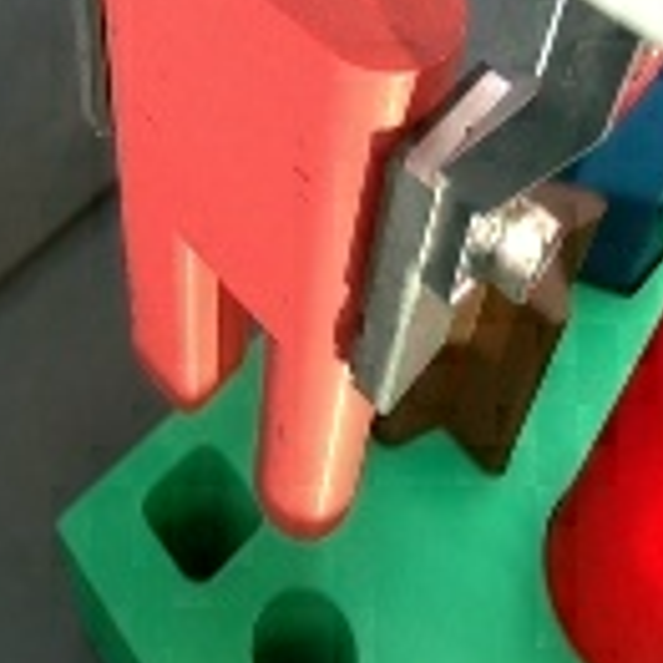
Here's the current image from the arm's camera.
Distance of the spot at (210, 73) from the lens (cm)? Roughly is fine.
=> 13 cm
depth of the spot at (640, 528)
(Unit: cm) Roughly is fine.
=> 18 cm
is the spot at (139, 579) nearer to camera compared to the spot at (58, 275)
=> yes
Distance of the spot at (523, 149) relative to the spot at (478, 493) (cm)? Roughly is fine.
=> 13 cm
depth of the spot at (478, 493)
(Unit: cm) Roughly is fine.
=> 23 cm
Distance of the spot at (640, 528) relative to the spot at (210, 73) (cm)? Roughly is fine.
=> 12 cm
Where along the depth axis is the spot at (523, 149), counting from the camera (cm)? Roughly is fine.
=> 11 cm
